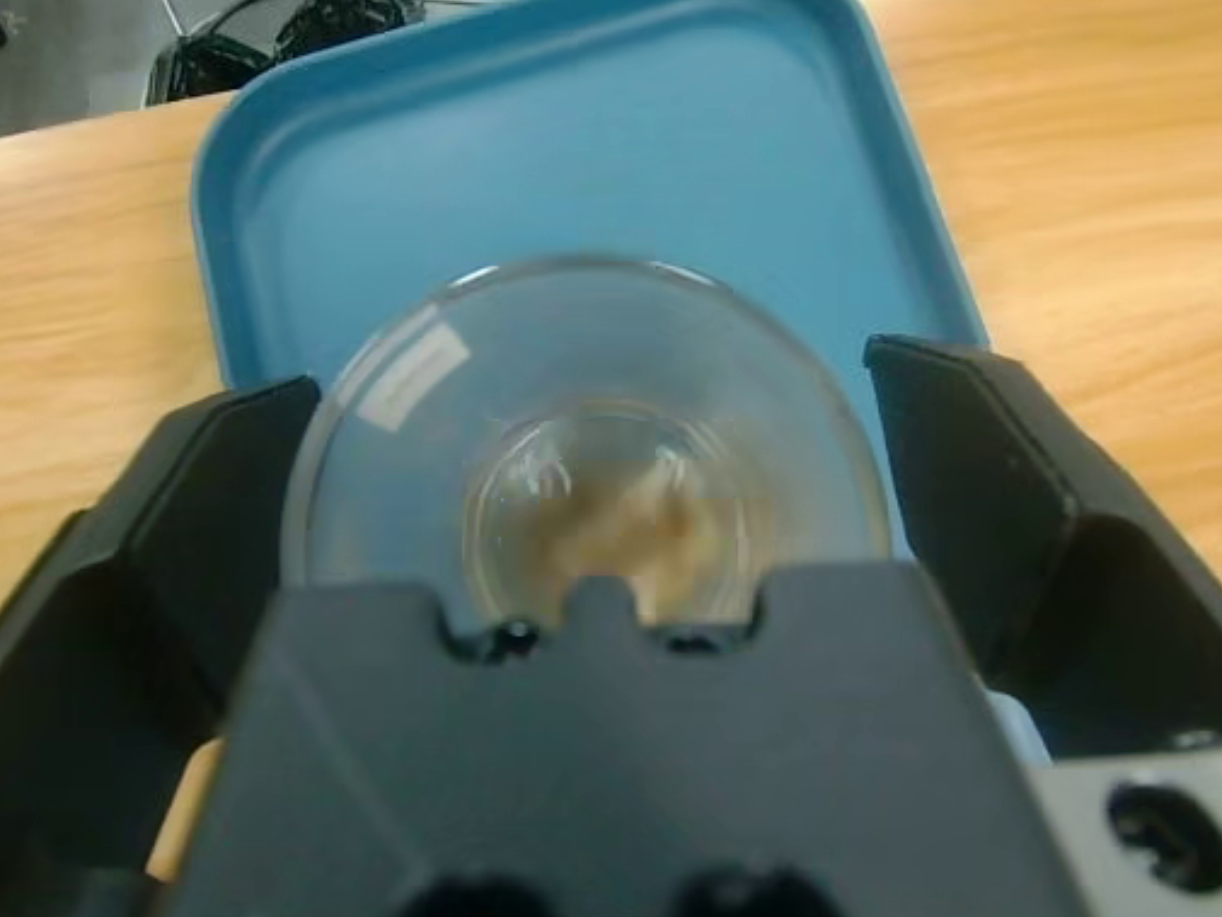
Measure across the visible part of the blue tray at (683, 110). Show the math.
Actual size ≈ 17.8 cm
Edges: (214, 128), (943, 228)
Size in pixels = √((943 − 214)² + (228 − 128)²) = 736 px
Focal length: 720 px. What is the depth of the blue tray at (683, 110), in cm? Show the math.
Depth = focal length × actual size ÷ size in pixels = 720 × 17.8 ÷ 736 = 17.4 cm
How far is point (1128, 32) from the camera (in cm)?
18.1
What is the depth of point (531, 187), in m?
0.182
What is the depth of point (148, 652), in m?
0.079
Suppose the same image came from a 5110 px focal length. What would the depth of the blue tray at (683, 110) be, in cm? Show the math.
Depth = focal length × actual size ÷ size in pixels = 5110 × 17.8 ÷ 736 = 123.6 cm
